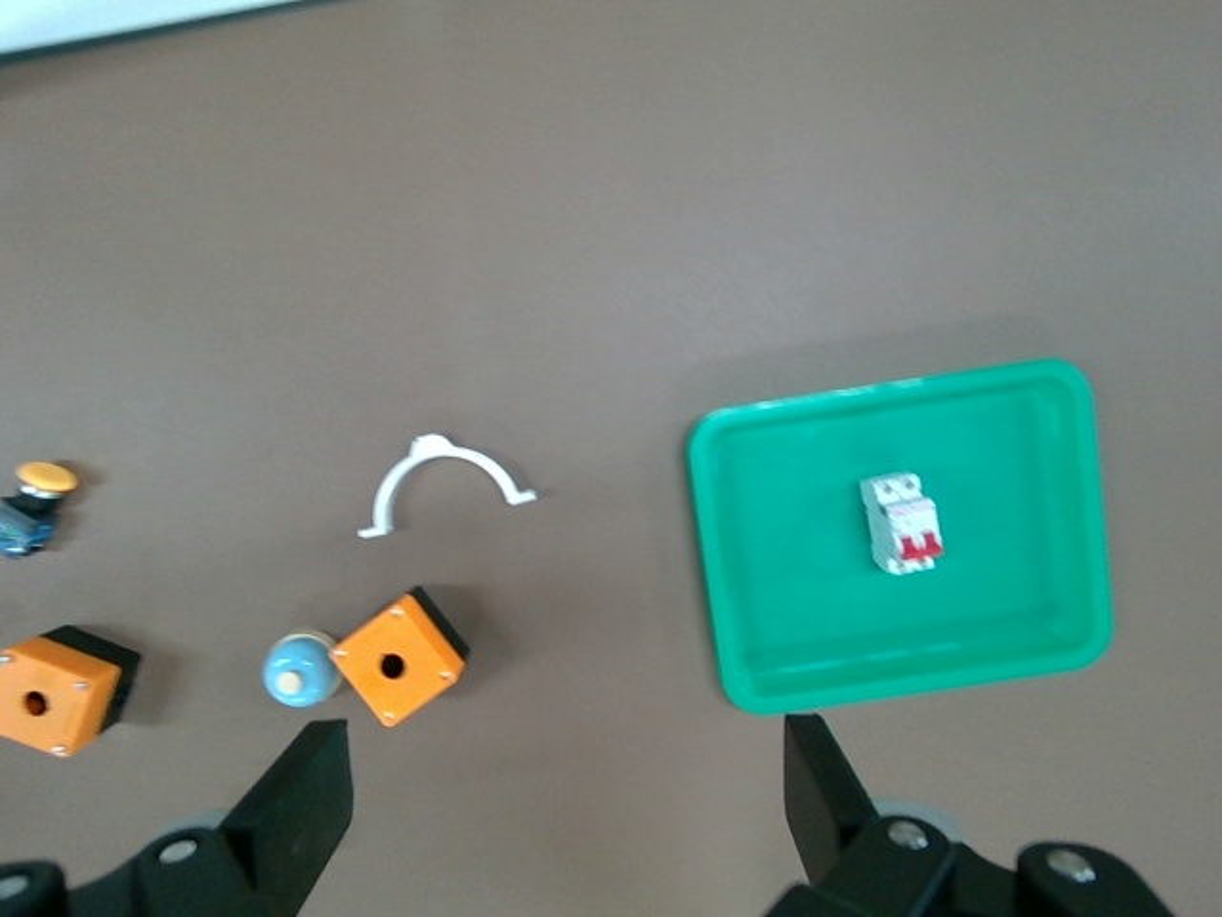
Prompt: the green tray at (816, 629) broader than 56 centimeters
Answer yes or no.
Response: no

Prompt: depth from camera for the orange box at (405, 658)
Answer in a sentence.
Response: The camera sees the orange box at (405, 658) at a depth of 58.9 centimeters.

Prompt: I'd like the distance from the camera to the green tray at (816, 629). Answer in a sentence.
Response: The green tray at (816, 629) sits 64.8 centimeters from the camera.

